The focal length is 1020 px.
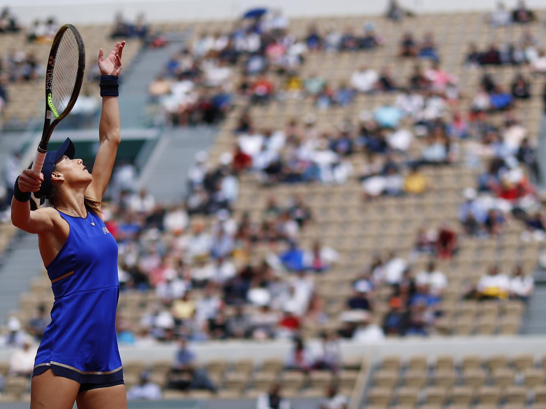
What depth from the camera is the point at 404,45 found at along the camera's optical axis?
907 inches

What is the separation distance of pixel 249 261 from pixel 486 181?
448cm

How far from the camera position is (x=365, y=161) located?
63.3 ft

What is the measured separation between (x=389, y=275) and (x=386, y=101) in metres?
6.17

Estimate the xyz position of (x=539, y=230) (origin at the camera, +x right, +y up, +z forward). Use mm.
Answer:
(4357, -419, 16707)

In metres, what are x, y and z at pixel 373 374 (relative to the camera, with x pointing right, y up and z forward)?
(1.39, -2.35, 14.14)

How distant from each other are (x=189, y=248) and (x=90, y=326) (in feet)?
44.3

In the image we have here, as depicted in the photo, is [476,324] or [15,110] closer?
[476,324]

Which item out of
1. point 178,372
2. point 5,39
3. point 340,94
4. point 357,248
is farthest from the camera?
point 5,39

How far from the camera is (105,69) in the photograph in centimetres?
488

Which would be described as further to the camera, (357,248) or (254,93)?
(254,93)

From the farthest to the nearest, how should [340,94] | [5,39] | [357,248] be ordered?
[5,39] → [340,94] → [357,248]

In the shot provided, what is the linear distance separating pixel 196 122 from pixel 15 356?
8928 millimetres

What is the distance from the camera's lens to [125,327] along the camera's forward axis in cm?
1612

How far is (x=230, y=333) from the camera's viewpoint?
1544 cm

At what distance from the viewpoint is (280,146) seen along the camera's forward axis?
66.6 feet

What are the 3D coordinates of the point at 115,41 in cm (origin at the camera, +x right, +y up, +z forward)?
(-417, 433, 2714)

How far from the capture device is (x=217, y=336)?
15.5 m

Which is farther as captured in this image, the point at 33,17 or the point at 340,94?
the point at 33,17

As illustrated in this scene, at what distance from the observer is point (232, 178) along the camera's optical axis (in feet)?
63.8

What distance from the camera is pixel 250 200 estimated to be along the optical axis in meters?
19.2

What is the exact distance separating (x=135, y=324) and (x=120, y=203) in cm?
377

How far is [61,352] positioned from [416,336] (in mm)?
11002
